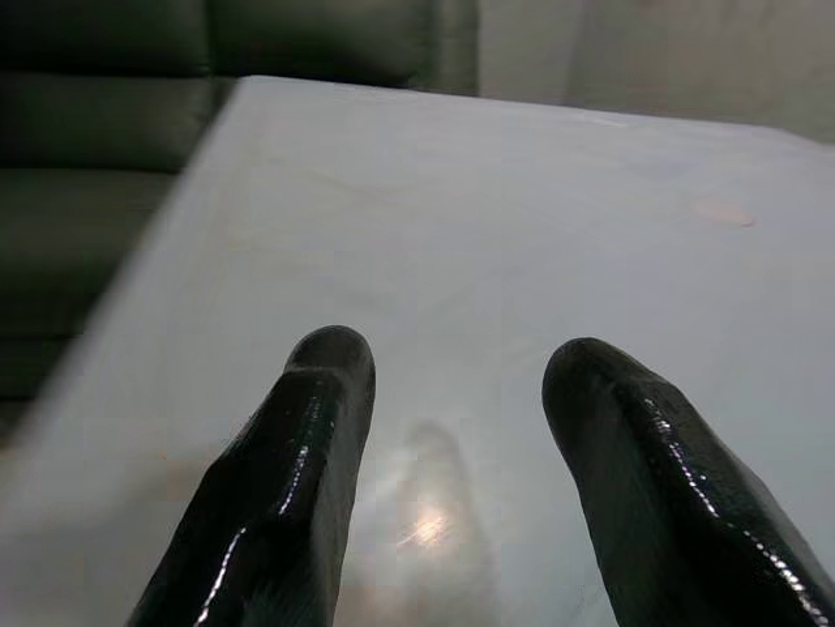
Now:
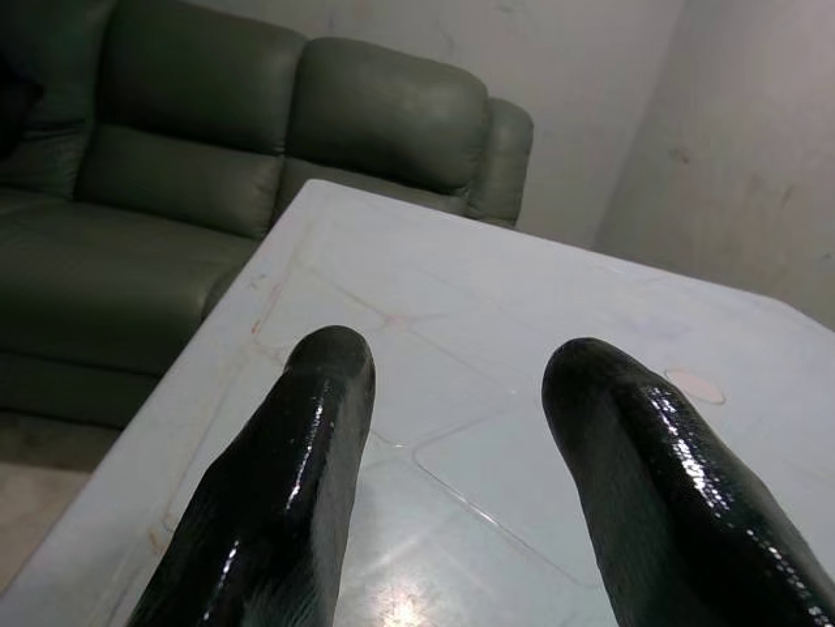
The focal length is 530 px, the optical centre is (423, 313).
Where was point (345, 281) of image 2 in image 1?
[316, 162]
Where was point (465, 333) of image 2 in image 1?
[465, 194]
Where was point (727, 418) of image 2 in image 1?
[761, 235]
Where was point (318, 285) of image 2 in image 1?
[288, 169]
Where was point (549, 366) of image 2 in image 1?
on the gripper
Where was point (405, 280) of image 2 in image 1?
[383, 154]
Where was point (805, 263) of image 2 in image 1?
[787, 88]
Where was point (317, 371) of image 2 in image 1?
on the gripper
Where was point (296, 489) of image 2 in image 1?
on the gripper
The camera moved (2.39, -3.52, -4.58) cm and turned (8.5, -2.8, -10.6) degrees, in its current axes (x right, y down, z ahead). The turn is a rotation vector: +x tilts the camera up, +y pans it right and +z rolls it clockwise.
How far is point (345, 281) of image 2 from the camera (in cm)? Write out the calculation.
In image 1: (316, 162)
Lens distortion: small
Corrected for the turn = (316, 162) rotated by (-8.5, 2.8, 10.6) degrees = (367, 231)
Shift in y = 231 − 281 = -50 px
Pixels from centre = 231 − 313 = -82 px
Depth = (focal length × move down − pixels from centre × move ahead) ÷ shift = (530 × (-3.52) − (-82) × (-4.58)) ÷ (-50) = (-1865.6 − 375.56) ÷ (-50) = -2241.16 ÷ (-50) = 44.8 cm
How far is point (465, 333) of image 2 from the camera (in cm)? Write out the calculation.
In image 1: (465, 194)
Lens distortion: small
Corrected for the turn = (465, 194) rotated by (-8.5, 2.8, 10.6) degrees = (504, 286)
Shift in y = 286 − 333 = -47 px
Pixels from centre = 286 − 313 = -27 px
Depth = (focal length × move down − pixels from centre × move ahead) ÷ shift = (530 × (-3.52) − (-27) × (-4.58)) ÷ (-47) = (-1865.6 − 123.66) ÷ (-47) = -1989.26 ÷ (-47) = 42.3 cm
